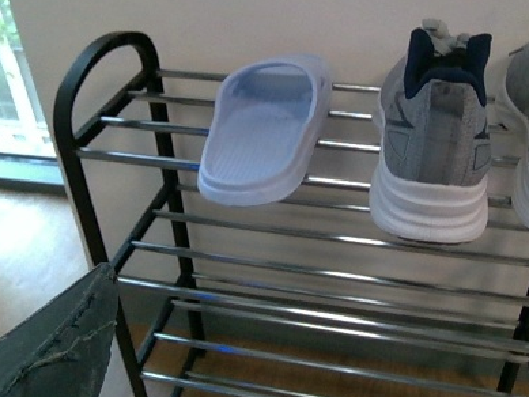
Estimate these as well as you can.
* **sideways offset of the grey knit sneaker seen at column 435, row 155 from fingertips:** right by 8.0 centimeters
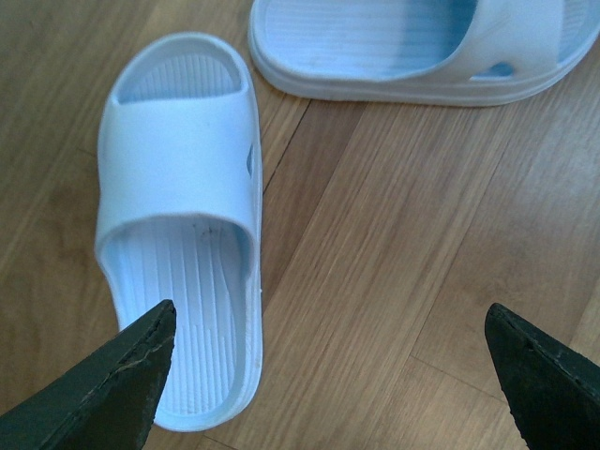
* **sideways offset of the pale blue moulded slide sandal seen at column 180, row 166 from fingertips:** left by 7.2 centimeters
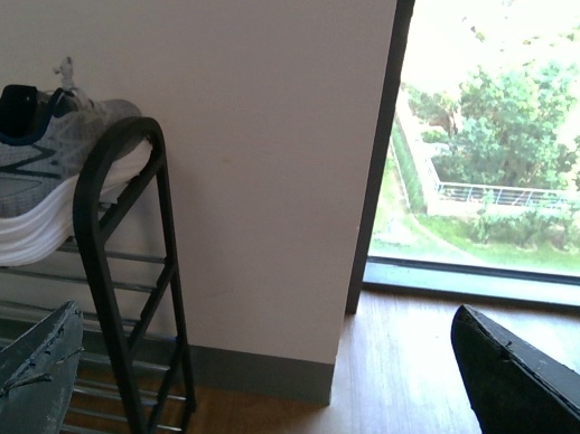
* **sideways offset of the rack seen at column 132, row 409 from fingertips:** left by 11.7 centimeters
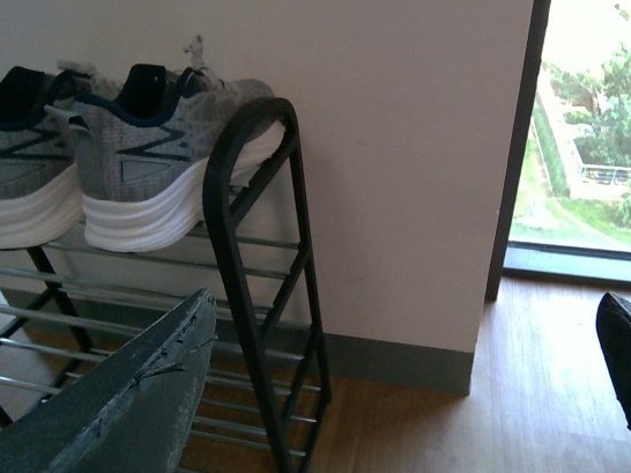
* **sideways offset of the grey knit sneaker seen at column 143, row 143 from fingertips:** left by 17.7 centimeters
